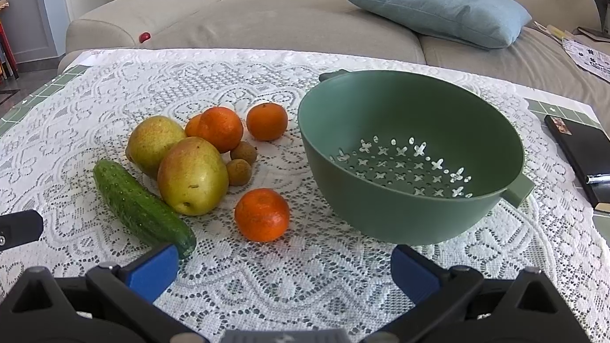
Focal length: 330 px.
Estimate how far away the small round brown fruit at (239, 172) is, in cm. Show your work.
Physical size ≈ 2.6 cm
Opposite edges: (237, 159), (242, 185)
Size in pixels = √((242 - 237)² + (185 - 159)²) = 26 px
Depth = focal length × physical size / size in pixels = 330 × 2.6 / 26 = 33.0 cm
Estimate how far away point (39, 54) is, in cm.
194.5
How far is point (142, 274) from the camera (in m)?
0.102
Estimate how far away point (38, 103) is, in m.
0.532
